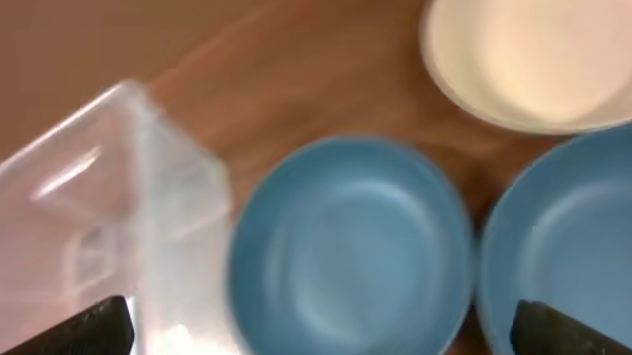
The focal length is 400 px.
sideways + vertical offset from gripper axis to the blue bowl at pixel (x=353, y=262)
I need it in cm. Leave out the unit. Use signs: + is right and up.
2, -14
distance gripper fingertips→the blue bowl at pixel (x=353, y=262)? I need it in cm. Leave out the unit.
25
